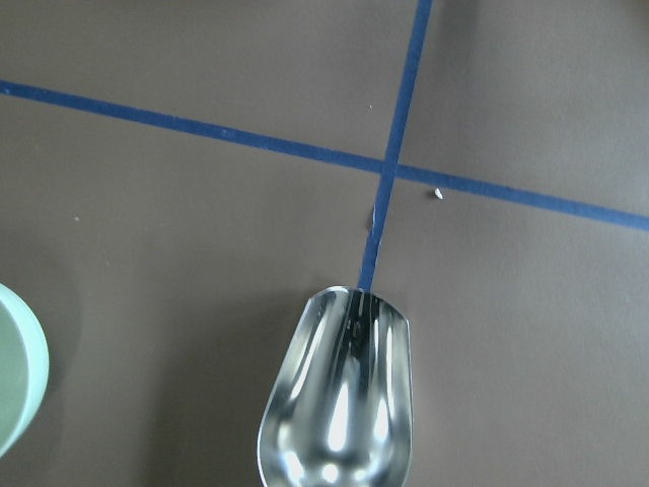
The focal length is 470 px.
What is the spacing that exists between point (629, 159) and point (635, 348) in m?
0.14

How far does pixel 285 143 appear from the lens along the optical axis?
13.49 inches

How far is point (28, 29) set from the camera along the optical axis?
34.9 centimetres

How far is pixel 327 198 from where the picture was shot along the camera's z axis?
1.117ft

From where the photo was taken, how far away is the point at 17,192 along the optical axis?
1.130 ft

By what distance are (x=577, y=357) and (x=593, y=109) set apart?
0.590ft

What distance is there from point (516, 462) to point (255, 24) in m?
0.37

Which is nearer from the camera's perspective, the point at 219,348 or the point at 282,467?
the point at 282,467

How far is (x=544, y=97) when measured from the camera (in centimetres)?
34.1

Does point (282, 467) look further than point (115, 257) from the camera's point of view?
No

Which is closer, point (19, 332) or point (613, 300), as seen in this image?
point (19, 332)

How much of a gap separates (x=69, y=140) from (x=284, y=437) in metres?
0.26

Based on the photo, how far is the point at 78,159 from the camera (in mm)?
345

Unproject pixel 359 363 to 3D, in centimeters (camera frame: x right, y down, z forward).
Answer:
(2.3, 8.3, 31.8)

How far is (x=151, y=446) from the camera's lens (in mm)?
335

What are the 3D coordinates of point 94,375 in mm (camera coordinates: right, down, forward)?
(-167, 97, 338)

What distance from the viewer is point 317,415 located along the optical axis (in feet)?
1.01

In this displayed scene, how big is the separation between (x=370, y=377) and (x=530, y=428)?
0.12 meters

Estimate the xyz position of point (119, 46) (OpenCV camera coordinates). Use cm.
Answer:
(-15.3, -14.5, 34.7)

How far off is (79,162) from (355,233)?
209mm

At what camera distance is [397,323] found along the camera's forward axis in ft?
1.09
